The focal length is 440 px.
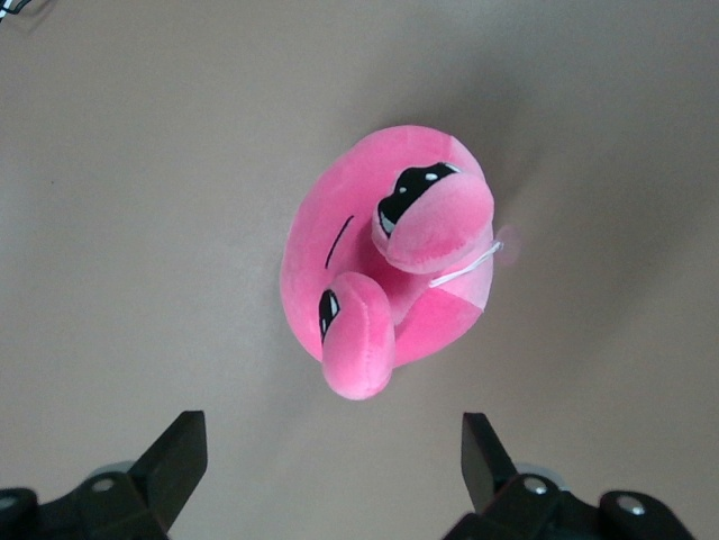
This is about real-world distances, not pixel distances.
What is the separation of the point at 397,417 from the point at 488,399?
0.295ft

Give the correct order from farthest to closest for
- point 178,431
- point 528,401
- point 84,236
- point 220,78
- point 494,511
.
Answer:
point 528,401 → point 84,236 → point 220,78 → point 178,431 → point 494,511

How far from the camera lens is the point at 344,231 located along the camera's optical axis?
0.826 ft

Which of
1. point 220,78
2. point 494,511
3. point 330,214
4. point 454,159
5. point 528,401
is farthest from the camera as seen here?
point 528,401

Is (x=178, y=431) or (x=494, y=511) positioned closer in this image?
(x=494, y=511)

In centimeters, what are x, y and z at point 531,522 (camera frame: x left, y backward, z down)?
(-3.6, -9.1, 5.2)

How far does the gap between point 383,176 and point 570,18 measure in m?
0.234

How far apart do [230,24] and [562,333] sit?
396 mm

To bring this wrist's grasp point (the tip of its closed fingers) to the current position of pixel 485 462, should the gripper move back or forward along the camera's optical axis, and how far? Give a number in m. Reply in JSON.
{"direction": "back", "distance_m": 0.046}

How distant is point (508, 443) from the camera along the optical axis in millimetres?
430

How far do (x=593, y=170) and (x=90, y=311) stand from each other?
1.550ft

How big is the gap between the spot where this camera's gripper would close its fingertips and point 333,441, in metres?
0.287

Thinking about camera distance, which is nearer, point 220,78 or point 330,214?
point 330,214

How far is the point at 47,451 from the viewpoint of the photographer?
1.430 feet

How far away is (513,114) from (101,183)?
362mm

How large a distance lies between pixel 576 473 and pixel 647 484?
0.243 ft

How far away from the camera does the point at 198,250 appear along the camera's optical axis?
391 mm

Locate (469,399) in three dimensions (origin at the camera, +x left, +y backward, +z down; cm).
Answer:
(-10.3, -42.0, 12.1)

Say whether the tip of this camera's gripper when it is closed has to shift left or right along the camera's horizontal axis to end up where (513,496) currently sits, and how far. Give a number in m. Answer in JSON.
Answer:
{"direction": "right", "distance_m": 0.046}

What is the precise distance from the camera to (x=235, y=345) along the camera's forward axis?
1.347 feet

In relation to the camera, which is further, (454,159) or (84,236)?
(84,236)

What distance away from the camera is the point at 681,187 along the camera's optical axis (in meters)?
0.377

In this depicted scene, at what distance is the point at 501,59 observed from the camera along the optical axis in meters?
0.357

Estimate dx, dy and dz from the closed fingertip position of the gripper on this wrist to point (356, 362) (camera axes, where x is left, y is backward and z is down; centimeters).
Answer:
(-0.8, -2.7, -2.4)

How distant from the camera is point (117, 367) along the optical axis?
0.416 meters

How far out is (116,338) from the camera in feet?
1.344

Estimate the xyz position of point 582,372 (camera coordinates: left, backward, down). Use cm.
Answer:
(-21.0, -41.3, 9.4)
